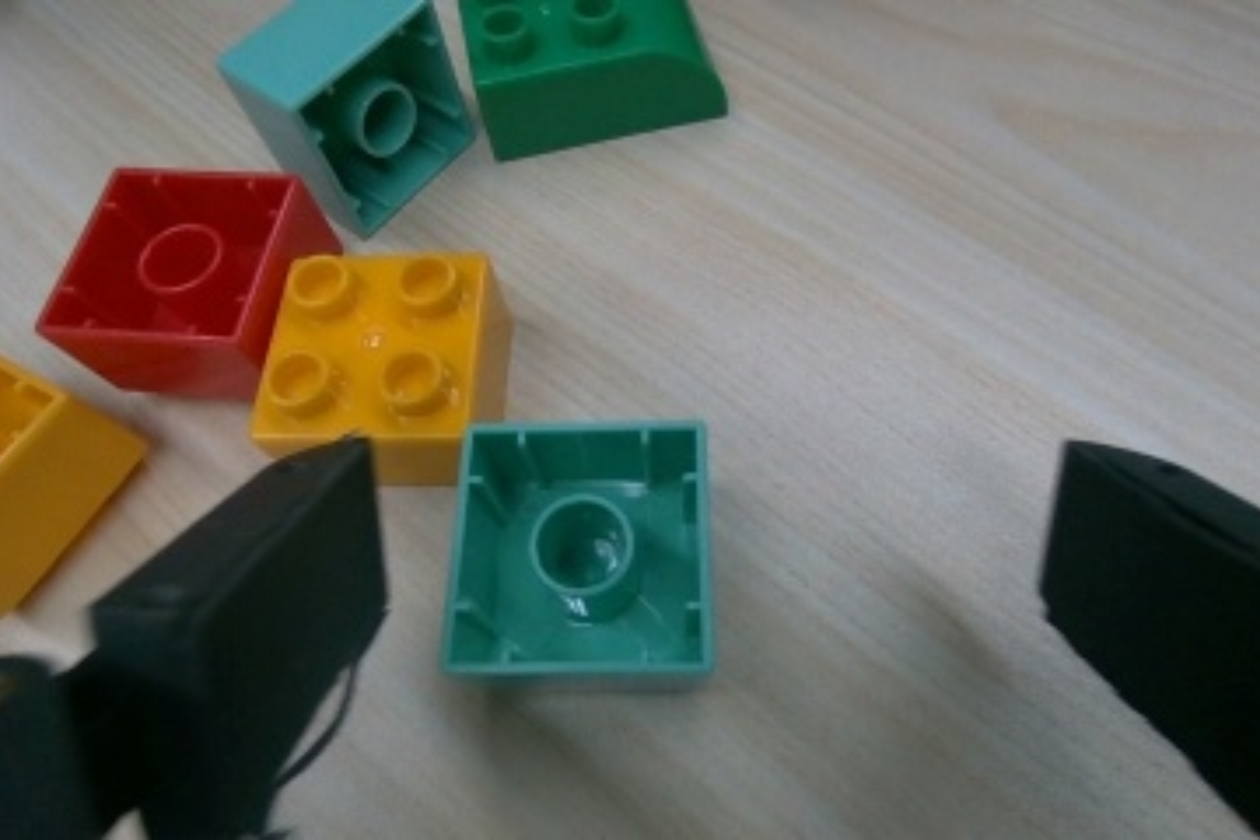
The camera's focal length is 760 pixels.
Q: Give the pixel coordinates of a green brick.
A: column 589, row 68
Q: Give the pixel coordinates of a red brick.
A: column 187, row 299
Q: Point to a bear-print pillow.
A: Not visible.
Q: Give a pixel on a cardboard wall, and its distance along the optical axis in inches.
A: Not in frame.
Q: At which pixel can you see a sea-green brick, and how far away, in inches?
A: column 582, row 554, 4.4in
